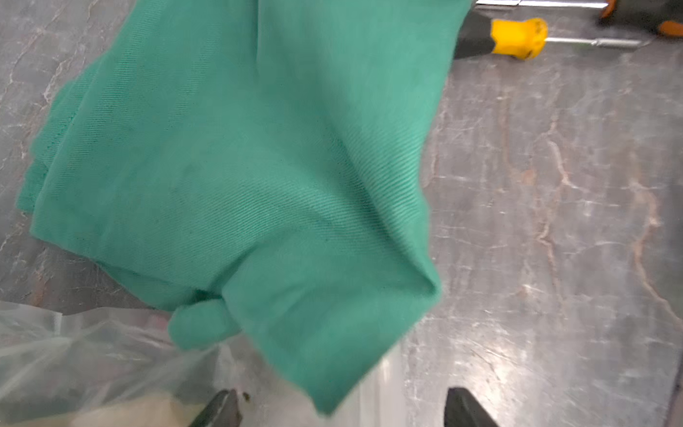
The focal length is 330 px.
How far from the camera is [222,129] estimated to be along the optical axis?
199 mm

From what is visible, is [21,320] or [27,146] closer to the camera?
[21,320]

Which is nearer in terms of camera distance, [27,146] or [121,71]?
[121,71]

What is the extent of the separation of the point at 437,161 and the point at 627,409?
7.83 inches

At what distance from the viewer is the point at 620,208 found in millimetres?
245

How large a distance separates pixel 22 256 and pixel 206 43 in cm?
20.5

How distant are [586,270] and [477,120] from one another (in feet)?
0.425

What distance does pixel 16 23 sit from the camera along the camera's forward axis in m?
0.292

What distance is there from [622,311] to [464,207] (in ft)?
0.407

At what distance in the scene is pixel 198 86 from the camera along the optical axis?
0.697 ft

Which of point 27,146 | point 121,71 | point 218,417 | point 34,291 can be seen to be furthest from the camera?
point 27,146

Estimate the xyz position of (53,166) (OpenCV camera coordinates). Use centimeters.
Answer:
(-18.6, -2.8, 20.7)

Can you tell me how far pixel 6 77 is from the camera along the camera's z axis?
0.278 m

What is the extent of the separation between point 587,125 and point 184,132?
0.296 metres

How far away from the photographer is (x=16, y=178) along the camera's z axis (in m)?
0.255

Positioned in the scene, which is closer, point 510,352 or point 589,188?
point 510,352

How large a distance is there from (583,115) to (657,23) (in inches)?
3.47

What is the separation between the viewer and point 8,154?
0.261 meters

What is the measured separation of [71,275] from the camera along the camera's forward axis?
235 mm

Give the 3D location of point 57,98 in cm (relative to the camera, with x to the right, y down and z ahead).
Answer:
(-23.0, -8.7, 26.2)

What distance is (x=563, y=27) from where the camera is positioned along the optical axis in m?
0.282

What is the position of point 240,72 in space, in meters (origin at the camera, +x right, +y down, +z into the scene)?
(-0.065, -0.085, 0.212)

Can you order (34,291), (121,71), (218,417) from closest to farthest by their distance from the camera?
1. (218,417)
2. (121,71)
3. (34,291)
